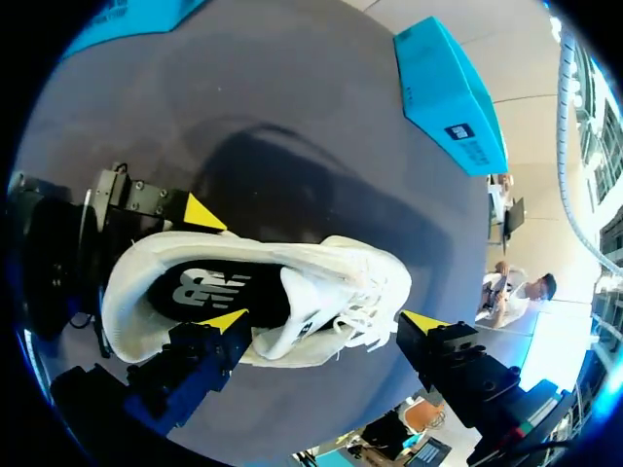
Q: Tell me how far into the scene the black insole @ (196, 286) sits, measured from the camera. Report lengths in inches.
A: 4.9 in
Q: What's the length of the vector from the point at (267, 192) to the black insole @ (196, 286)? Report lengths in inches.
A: 4.3 in
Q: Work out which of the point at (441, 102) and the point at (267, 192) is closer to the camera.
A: The point at (267, 192)
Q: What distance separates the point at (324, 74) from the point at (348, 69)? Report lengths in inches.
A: 2.3 in
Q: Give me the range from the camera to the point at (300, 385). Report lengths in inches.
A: 8.6 in
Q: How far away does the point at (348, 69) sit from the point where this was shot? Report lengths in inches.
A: 9.4 in
